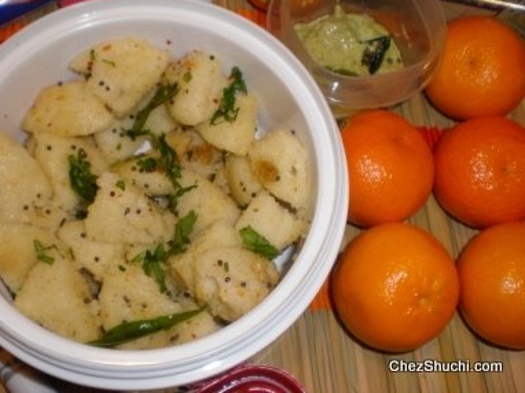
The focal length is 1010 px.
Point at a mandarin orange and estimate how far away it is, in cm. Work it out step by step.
Pixel: (395, 287)
Edges: (395, 223), (395, 351)
Apparent span = 351 − 223 = 128 px
Actual span ≈ 5.8 cm
Distance from the camera = focal length × actual span / apparent span = 1010 × 5.8 / 128 = 45.8 cm
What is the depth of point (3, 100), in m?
0.452
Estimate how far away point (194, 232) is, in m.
0.452
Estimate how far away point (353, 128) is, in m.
0.491
